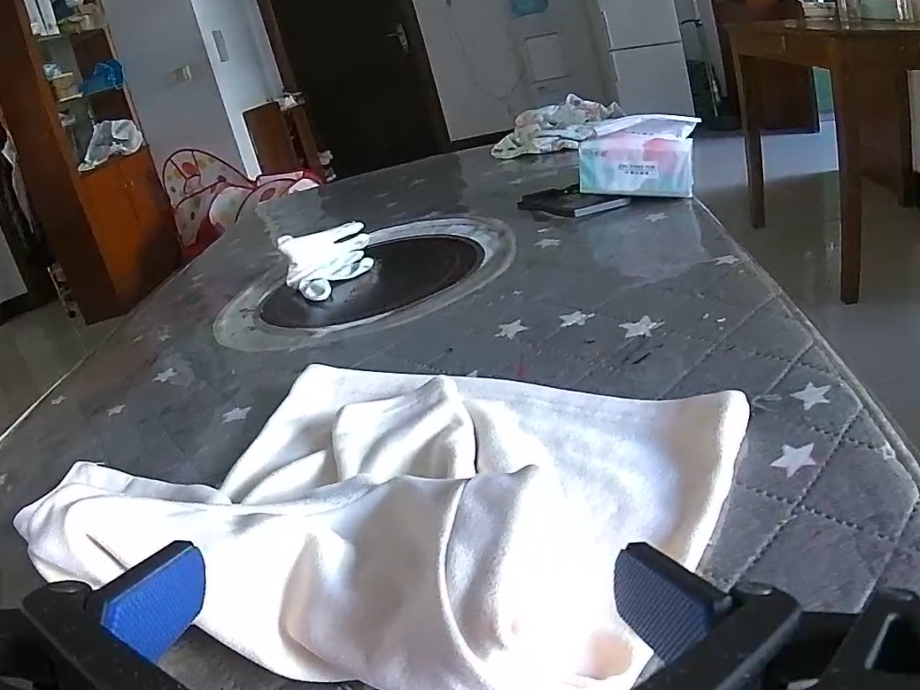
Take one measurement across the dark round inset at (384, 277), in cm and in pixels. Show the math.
Actual span ≈ 22.7 cm
Edges: (269, 325), (475, 241)
Span in pixels = √((475 − 269)² + (325 − 241)²) = 222 px
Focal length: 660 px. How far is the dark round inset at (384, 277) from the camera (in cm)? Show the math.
Depth = focal length × actual span ÷ span in pixels = 660 × 22.7 ÷ 222 = 67.5 cm
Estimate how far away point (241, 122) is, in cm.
373.4
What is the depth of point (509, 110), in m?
4.146
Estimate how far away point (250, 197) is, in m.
3.288
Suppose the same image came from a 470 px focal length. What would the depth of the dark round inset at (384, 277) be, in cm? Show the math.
Depth = focal length × actual span ÷ span in pixels = 470 × 22.7 ÷ 222 = 48.1 cm
